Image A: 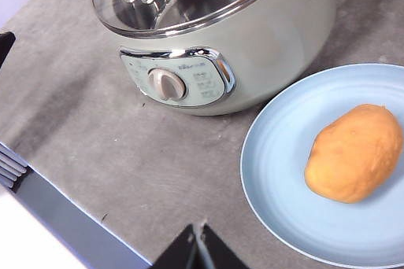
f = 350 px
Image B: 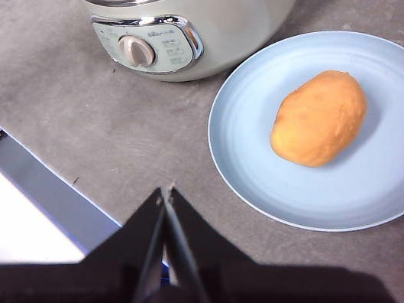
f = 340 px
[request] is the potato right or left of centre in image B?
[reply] Right
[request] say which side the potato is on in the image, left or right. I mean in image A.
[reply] Right
